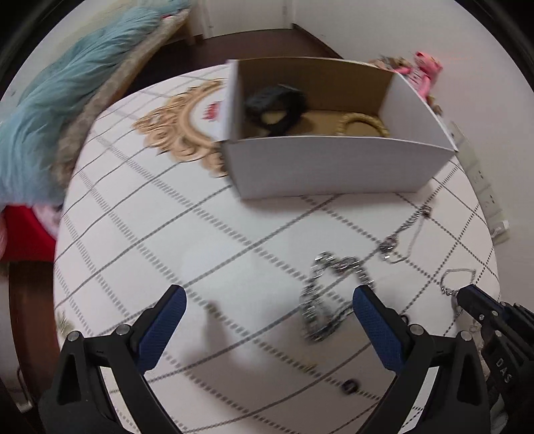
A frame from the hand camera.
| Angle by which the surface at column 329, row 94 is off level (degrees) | 86 |
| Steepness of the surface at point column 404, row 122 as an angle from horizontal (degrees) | 88 |
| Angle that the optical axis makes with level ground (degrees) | 67 |
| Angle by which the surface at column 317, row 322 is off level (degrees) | 2 |
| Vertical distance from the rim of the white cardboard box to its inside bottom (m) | 0.068 |
